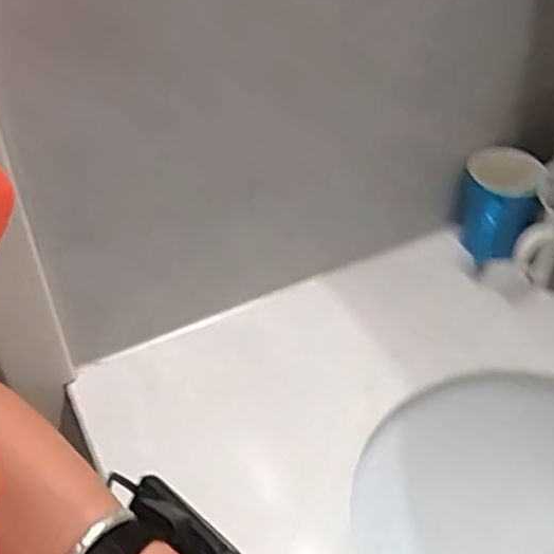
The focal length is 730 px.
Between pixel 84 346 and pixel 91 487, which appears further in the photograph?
pixel 84 346

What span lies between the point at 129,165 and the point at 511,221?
0.397 meters

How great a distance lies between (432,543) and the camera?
0.683 meters

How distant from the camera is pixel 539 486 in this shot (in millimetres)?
700

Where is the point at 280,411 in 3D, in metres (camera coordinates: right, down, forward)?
(0.004, 0.132, 0.719)

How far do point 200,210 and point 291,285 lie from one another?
13.9 centimetres

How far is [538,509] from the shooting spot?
698 millimetres

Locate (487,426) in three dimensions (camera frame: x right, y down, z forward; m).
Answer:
(0.205, 0.145, 0.707)

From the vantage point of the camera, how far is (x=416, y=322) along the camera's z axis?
760 millimetres

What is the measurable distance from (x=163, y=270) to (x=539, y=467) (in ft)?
1.342

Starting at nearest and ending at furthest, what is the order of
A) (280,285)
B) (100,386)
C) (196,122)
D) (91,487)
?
(91,487) → (196,122) → (100,386) → (280,285)

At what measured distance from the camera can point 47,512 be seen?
0.352 metres

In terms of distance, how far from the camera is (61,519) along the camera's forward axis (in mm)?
352

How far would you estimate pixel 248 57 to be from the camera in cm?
67.1

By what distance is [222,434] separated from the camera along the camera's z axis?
71.0 cm

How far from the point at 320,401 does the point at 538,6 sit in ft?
1.416

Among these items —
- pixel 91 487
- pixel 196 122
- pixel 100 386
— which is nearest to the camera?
pixel 91 487

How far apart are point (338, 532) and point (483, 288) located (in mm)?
295

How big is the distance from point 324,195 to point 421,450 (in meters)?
0.273

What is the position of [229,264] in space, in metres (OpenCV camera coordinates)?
(-0.047, -0.012, 0.739)

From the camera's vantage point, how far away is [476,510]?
2.272ft

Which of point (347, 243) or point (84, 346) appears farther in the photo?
point (347, 243)

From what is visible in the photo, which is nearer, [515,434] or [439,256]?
[515,434]
